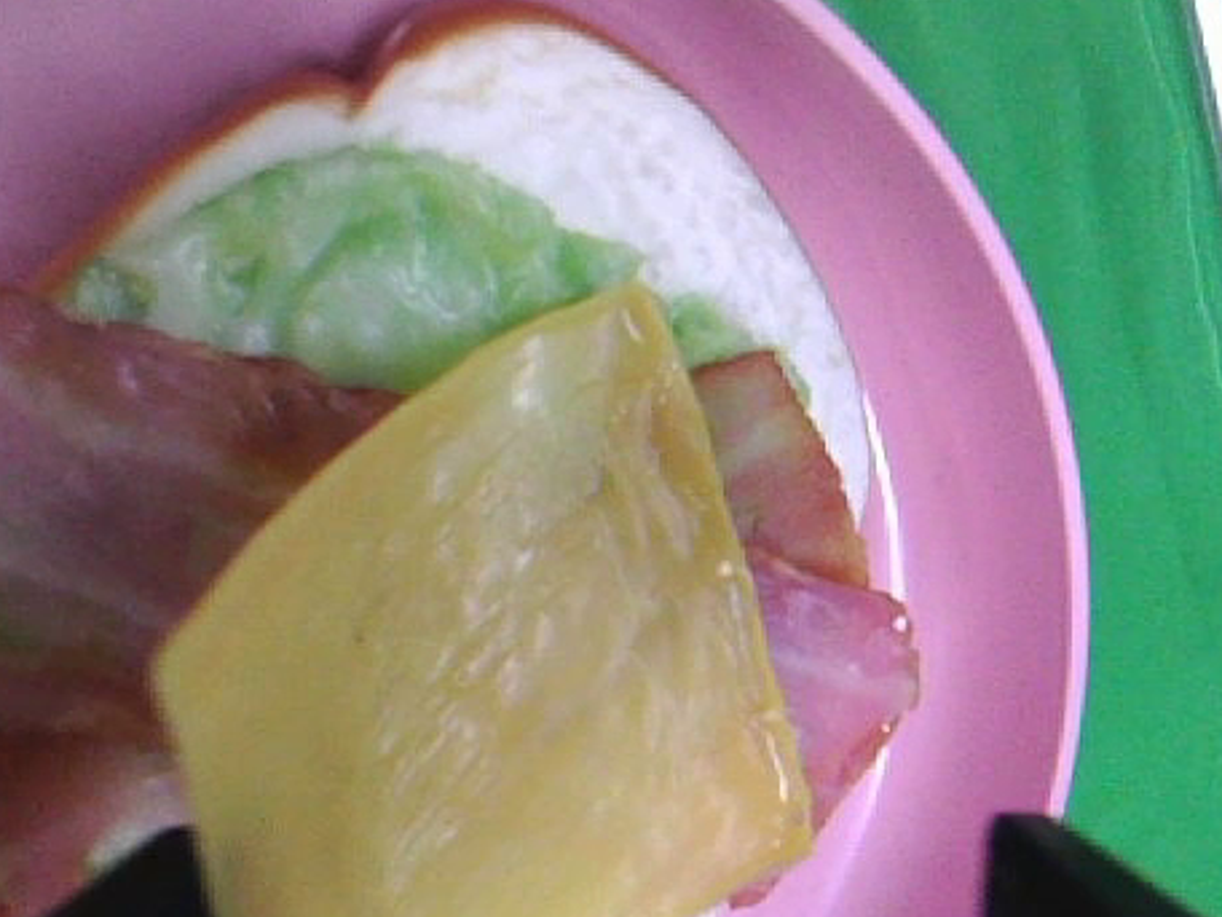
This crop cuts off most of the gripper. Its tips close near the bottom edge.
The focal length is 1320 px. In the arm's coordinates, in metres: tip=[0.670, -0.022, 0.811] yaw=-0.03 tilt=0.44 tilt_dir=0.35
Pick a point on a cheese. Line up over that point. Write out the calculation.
Cheese: pixel (491, 760)
Spot straight below the gripper: (498, 807)
Error right in the picture ≈ 0.000 m
Error up in the picture ≈ 0.006 m
Picture right, in the arm's axes = (cos(yaw), sin(yaw)) = (cos(-0.03), sin(-0.03)) = (1.000, -0.030)
Picture up, in the arm's axes = (-sin(yaw), cos(yaw)) = (0.030, 1.000)
Move = error right × picture right + error up × picture up = 0.000 × (1.000, -0.030) + 0.006 × (0.030, 1.000) = (0.000, 0.006) m
Target = tip + move = (0.670, -0.022) + (0.000, 0.006) = (0.670, -0.016) m
Distance to move = √(0.000² + 0.006²) = 0.006 m
Lined up before the move (within 0.02 m)? 0.006 < 0.02, so yes
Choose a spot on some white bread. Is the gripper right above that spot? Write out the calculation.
White bread: pixel (596, 146)
Spot straight below the gripper: (498, 807)
Error right in the picture ≈ 0.022 m
Error up in the picture ≈ 0.073 m
Picture right, in the arm's axes = (cos(yaw), sin(yaw)) = (cos(-0.03), sin(-0.03)) = (1.000, -0.030)
Picture up, in the arm's axes = (-sin(yaw), cos(yaw)) = (0.030, 1.000)
Move = error right × picture right + error up × picture up = 0.022 × (1.000, -0.030) + 0.073 × (0.030, 1.000) = (0.024, 0.072) m
Target = tip + move = (0.670, -0.022) + (0.024, 0.072) = (0.694, 0.050) m
Distance to move = √(0.024² + 0.072²) = 0.076 m
Lined up (within 0.02 m)? 0.076 ≥ 0.02, so no
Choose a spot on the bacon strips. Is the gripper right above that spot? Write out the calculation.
Bacon strips: pixel (46, 505)
Spot straight below the gripper: (498, 807)
Error right in the picture ≈ -0.042 m
Error up in the picture ≈ 0.034 m
Picture right, in the arm's axes = (cos(yaw), sin(yaw)) = (cos(-0.03), sin(-0.03)) = (1.000, -0.030)
Picture up, in the arm's axes = (-sin(yaw), cos(yaw)) = (0.030, 1.000)
Move = error right × picture right + error up × picture up = -0.042 × (1.000, -0.030) + 0.034 × (0.030, 1.000) = (-0.041, 0.035) m
Target = tip + move = (0.670, -0.022) + (-0.041, 0.035) = (0.629, 0.013) m
Distance to move = √((-0.041)² + 0.035²) = 0.054 m
Lined up (within 0.02 m)? 0.054 ≥ 0.02, so no
